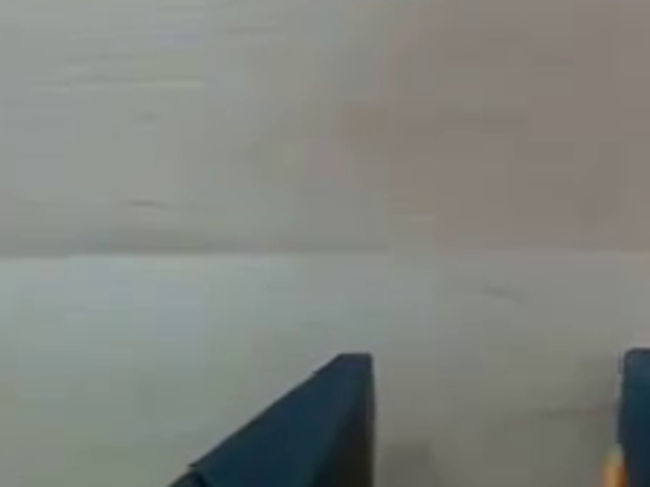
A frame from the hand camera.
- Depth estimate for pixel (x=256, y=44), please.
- 5.0 inches
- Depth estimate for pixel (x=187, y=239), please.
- 4.9 inches
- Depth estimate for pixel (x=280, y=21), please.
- 5.0 inches
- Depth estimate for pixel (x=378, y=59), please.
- 4.8 inches
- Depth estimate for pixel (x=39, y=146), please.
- 5.2 inches
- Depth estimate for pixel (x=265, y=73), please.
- 5.0 inches
